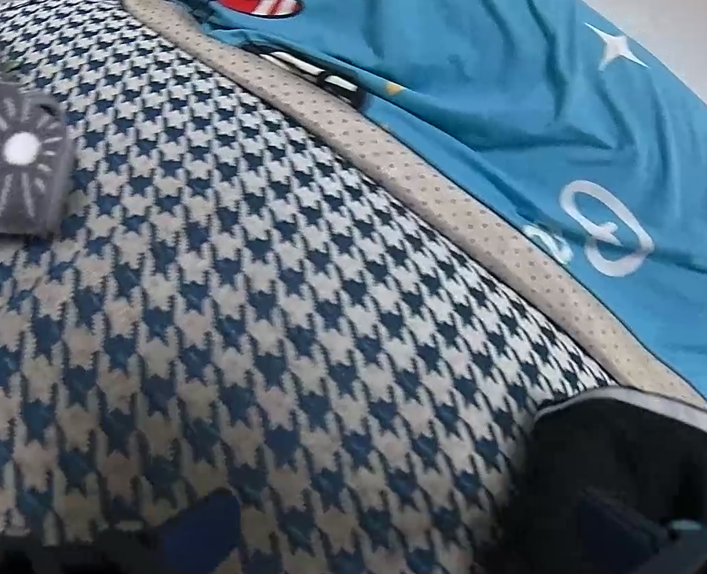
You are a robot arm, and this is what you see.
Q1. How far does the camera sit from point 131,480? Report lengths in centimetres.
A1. 16.4 cm

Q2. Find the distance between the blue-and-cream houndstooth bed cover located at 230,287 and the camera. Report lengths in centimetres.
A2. 23.8 cm

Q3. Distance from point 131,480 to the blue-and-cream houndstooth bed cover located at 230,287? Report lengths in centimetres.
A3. 10.3 cm

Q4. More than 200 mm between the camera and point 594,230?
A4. yes

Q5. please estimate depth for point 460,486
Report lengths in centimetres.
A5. 21.4 cm

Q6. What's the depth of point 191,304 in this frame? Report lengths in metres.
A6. 0.224 m

